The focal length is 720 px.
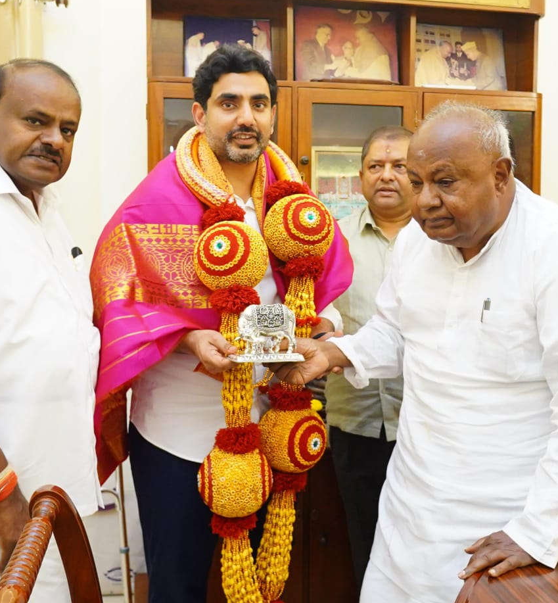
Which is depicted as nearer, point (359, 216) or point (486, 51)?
point (359, 216)

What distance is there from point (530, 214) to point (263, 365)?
2.53 feet

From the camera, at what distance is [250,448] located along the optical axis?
5.63 ft

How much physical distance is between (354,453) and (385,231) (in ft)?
2.40

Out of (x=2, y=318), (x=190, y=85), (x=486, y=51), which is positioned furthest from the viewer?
(x=486, y=51)

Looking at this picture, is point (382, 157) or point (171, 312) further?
point (382, 157)

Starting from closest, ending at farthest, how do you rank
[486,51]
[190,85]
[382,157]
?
1. [382,157]
2. [190,85]
3. [486,51]

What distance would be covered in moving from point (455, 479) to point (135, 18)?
2.49 metres

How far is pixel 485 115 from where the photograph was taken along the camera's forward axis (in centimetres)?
146

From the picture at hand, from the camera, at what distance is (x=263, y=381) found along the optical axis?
73.0 inches

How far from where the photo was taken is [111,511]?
3307 millimetres

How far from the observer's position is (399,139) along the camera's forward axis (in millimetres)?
2309

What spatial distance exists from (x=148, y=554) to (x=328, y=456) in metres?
0.92

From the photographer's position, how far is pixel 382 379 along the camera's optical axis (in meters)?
2.29

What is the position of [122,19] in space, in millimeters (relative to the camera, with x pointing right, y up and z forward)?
(-692, 1248, 3115)

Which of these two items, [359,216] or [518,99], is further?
[518,99]

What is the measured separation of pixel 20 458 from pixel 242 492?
50 cm

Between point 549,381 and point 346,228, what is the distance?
3.81 feet

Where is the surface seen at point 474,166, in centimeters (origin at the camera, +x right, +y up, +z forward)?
(38, 27, 142)

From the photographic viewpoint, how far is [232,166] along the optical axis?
1.91 meters

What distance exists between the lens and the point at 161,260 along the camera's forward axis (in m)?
1.80

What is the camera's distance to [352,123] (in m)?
2.98

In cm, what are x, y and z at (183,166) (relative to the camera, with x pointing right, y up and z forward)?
(-25, 36, 187)
